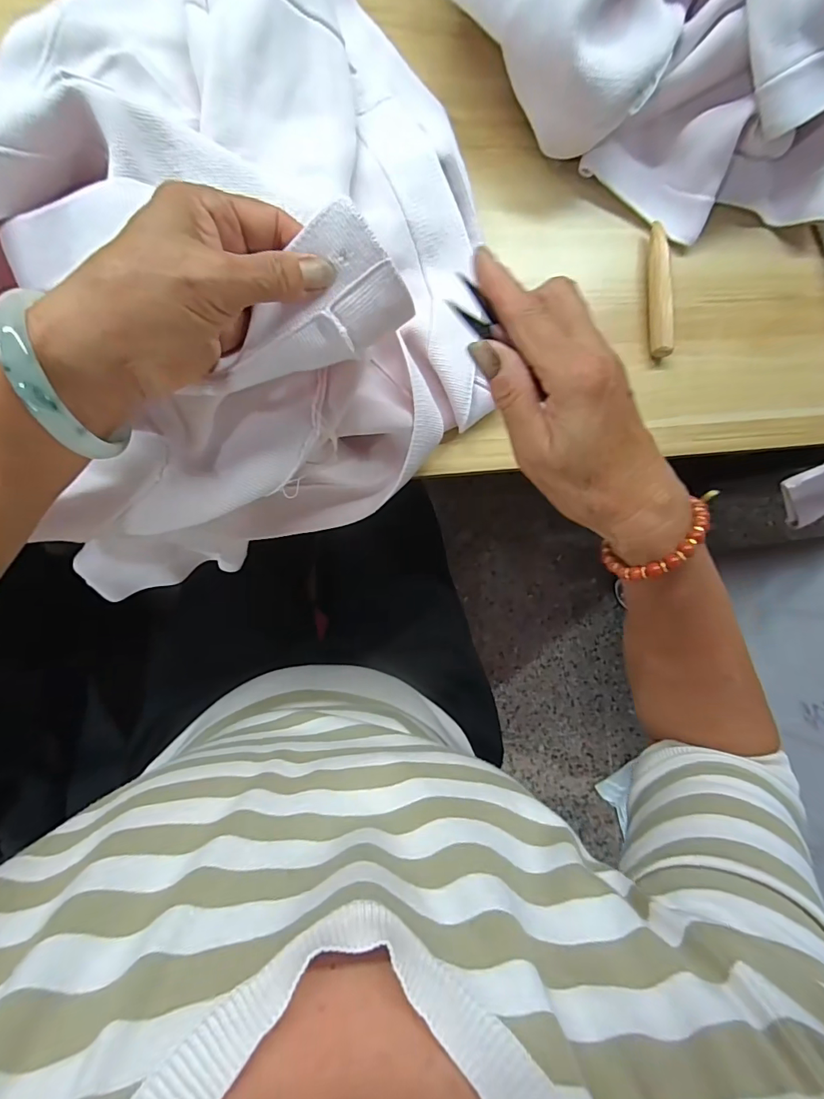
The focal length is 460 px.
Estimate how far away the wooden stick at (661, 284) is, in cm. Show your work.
Edges: (657, 222), (661, 361)
True size ≈ 12.9 cm
Size in pixels = √((661 - 657)² + (361 - 222)²) = 139 px
Distance from the camera = focal length × true size / size in pixels = 460 × 12.9 / 139 = 42.7 cm
